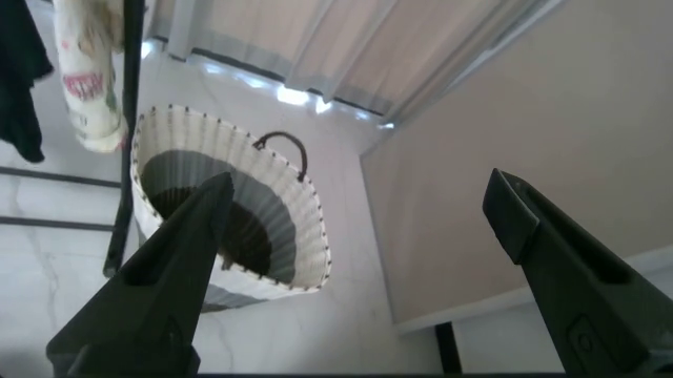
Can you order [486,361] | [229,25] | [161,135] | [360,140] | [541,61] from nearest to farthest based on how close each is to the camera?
[161,135], [541,61], [486,361], [229,25], [360,140]

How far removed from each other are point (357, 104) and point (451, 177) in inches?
29.97

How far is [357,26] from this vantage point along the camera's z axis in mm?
1411

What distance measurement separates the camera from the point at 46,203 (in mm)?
939

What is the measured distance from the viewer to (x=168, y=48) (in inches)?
51.99

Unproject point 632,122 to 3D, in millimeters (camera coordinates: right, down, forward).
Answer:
(697, -160, 784)

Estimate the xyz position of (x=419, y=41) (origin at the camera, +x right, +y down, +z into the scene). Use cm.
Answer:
(37.9, -67.2, 152.3)

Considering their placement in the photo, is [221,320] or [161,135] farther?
[221,320]

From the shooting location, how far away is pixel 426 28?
1470 mm

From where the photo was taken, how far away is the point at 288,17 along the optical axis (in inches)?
54.08

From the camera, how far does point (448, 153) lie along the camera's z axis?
123.5 cm

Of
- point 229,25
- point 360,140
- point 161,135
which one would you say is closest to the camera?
point 161,135

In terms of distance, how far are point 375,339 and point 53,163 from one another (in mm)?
1193

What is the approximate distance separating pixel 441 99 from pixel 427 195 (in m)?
0.380

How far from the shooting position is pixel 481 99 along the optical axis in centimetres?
115.4

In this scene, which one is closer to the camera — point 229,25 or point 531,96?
point 531,96

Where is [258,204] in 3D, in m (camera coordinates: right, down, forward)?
(-0.226, 0.041, 1.006)

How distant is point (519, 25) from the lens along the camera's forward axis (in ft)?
4.267

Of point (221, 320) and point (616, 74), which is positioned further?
point (221, 320)

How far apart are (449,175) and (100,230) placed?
1.126m

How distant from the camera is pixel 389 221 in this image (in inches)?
55.78

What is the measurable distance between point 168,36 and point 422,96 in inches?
45.93

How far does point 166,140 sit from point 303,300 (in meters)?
0.678
